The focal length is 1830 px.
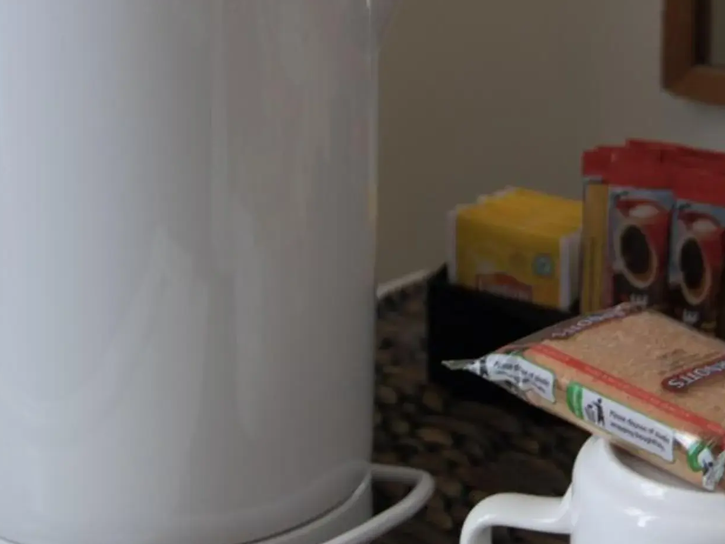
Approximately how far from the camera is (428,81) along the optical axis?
119 centimetres

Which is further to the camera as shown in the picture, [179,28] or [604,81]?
[604,81]

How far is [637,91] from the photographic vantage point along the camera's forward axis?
1.09 metres

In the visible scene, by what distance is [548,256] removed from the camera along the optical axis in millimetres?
897

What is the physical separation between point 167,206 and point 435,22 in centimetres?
54

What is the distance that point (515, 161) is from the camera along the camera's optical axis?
1173 mm

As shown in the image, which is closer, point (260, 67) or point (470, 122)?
point (260, 67)

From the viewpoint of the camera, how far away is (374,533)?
748mm

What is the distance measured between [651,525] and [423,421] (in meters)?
0.32

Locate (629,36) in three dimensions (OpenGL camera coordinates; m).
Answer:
(0.16, 0.14, -1.08)

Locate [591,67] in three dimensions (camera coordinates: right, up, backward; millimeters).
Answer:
(140, 125, -1112)

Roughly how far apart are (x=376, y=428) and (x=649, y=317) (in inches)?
9.5

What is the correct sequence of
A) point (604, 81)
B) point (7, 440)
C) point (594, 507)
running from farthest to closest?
point (604, 81) > point (7, 440) > point (594, 507)

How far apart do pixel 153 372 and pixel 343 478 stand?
0.11 m

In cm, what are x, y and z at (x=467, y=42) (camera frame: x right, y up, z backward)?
(7, 15, -117)

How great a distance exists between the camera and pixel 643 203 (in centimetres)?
86

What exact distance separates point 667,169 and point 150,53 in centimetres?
30

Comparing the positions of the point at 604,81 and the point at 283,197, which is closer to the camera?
the point at 283,197

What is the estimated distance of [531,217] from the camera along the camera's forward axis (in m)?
0.92

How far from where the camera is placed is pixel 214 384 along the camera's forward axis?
2.28 feet

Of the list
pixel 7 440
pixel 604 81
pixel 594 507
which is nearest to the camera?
pixel 594 507

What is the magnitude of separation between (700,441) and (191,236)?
206mm

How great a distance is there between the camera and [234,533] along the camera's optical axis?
72 centimetres
